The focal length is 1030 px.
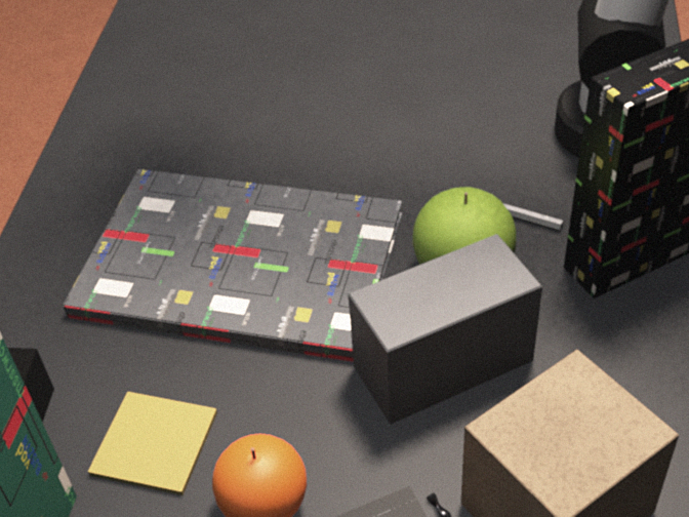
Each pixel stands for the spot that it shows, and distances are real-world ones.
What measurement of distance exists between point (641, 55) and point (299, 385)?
0.38 meters

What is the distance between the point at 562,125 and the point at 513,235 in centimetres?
17.3

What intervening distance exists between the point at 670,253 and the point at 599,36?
18.2 centimetres

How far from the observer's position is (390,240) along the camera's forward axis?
840mm

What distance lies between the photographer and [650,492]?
2.106ft

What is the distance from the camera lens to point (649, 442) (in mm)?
606

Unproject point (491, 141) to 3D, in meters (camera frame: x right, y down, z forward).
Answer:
(0.135, -0.108, 0.942)

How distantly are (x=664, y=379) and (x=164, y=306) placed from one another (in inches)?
15.03

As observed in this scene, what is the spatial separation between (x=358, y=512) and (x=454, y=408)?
0.13 meters

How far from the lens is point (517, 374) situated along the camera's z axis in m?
0.76

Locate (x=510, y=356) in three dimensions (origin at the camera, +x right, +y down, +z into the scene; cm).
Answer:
(12.0, 7.1, 74.5)

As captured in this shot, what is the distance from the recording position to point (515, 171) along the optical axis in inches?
35.86

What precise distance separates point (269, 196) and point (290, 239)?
5.7 centimetres

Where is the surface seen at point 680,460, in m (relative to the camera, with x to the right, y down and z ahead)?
(0.229, 0.137, 0.701)

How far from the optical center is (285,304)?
799 mm

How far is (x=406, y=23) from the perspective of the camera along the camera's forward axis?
108.1 centimetres

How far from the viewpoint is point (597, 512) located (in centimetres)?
59.8

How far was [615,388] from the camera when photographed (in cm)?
63.4
